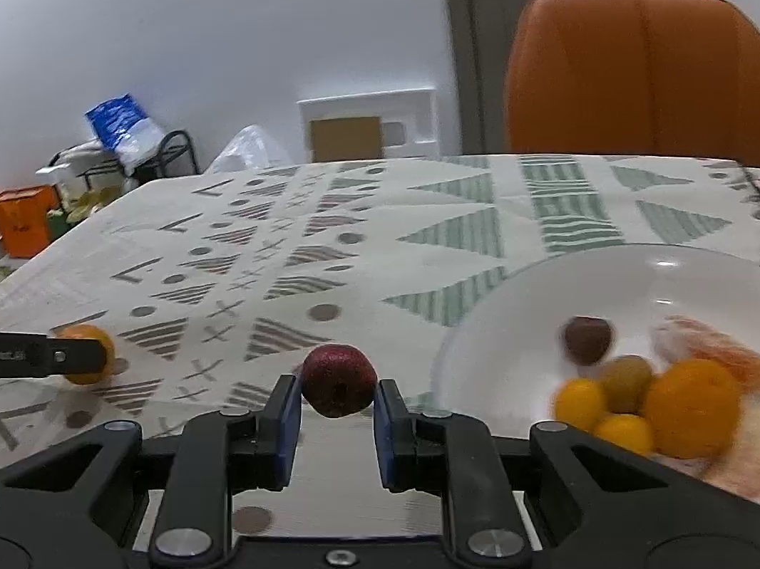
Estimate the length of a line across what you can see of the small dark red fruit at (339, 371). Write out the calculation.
Actual size ≈ 1.9 cm
Edges: (339, 344), (339, 416)
Size in pixels = 416 − 344 = 72 px
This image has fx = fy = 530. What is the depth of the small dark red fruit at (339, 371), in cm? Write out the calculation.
Depth = focal length × actual size ÷ size in pixels = 530 × 1.9 ÷ 72 = 14.0 cm
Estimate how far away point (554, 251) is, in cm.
32.8
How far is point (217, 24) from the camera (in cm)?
168.9
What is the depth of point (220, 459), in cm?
7.8
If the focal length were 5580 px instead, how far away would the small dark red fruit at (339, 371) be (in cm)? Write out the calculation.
Depth = focal length × actual size ÷ size in pixels = 5580 × 1.9 ÷ 72 = 147.2 cm
